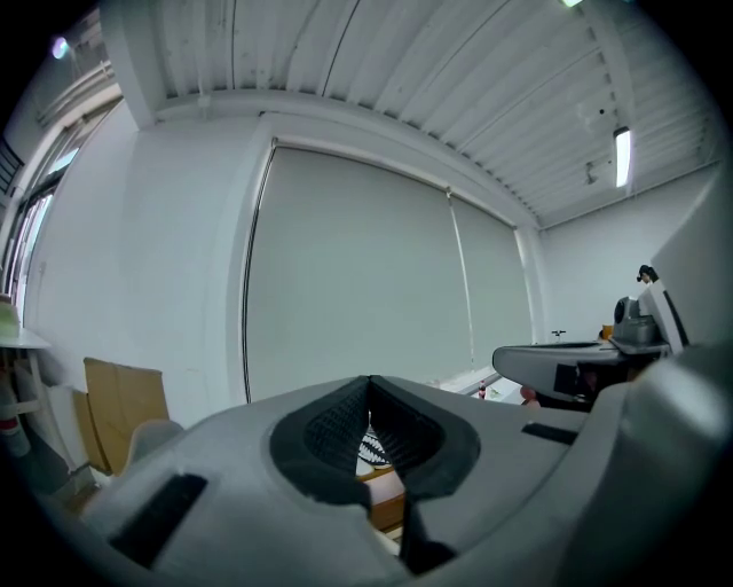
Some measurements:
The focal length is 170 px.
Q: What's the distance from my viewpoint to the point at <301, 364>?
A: 89.2 cm
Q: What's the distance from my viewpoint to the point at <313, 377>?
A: 90.0 cm
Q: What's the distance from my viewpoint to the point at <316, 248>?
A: 101.9 cm
